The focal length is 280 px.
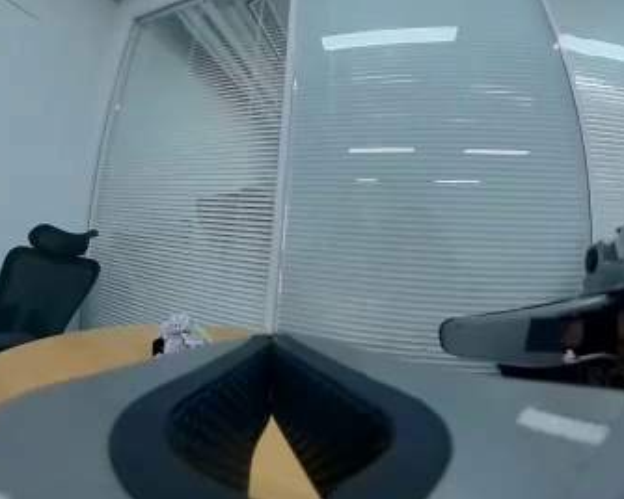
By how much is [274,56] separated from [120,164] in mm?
972

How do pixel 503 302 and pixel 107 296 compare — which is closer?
pixel 503 302

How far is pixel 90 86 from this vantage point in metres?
1.191

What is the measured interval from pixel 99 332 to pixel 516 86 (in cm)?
161.9

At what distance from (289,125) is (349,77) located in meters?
0.307

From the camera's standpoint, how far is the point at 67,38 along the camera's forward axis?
0.969m

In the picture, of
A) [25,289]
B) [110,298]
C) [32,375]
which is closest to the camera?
[32,375]

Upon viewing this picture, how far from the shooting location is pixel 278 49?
102.5 cm

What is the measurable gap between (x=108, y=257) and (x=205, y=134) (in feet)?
2.658

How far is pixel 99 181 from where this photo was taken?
4.089 ft

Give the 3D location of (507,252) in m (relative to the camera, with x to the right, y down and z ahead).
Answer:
(0.644, 0.028, 0.859)

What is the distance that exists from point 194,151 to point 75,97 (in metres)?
0.951

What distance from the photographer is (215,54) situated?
1.098 meters

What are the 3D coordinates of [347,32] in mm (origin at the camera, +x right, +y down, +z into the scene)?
(177, -891, 959)

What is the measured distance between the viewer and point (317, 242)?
3.266 feet

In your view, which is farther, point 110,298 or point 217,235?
point 110,298

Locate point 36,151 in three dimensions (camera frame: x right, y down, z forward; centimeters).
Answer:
(-141.7, -45.3, 97.4)

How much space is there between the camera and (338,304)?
978 millimetres

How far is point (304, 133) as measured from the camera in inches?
39.47

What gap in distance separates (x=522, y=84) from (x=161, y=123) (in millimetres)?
1585

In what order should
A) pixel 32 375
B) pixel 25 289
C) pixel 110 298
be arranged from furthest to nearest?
pixel 110 298, pixel 25 289, pixel 32 375

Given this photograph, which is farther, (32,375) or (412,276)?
(412,276)

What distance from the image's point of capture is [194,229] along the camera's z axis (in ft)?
3.602
